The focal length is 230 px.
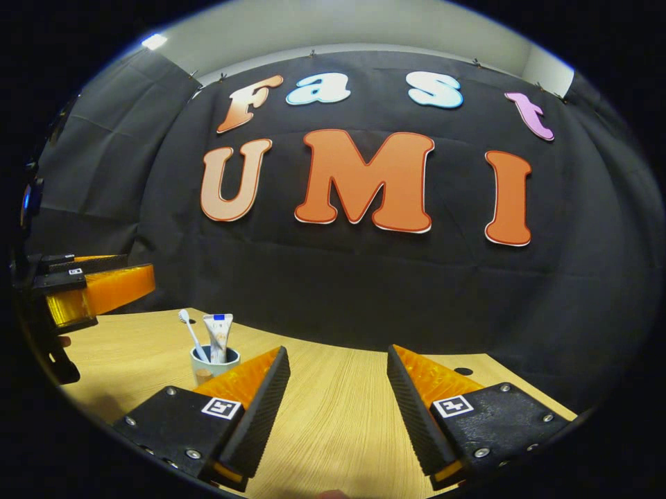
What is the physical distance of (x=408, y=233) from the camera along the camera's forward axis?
0.51m

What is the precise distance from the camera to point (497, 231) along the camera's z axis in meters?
0.45

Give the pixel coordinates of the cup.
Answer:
(214, 368)

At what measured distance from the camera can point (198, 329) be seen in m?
0.53

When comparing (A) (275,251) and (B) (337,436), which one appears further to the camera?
(A) (275,251)

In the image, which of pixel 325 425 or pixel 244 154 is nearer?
pixel 325 425

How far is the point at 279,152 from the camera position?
594mm

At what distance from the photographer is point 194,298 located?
0.72 m

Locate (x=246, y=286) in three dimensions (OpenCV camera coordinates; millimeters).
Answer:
(-252, 118, 626)

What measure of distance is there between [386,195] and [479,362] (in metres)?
0.53

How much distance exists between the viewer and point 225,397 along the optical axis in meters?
0.07

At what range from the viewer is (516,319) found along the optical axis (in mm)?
418

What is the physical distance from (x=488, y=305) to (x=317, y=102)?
791 millimetres

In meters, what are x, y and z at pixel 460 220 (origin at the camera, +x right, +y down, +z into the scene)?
(0.298, -0.084, 0.475)

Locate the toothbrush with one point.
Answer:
(191,333)

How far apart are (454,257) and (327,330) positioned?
0.37m

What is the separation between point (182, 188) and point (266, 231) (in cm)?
48.7

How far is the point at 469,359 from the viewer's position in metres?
0.44

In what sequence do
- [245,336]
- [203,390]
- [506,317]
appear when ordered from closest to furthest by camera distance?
[203,390] → [506,317] → [245,336]
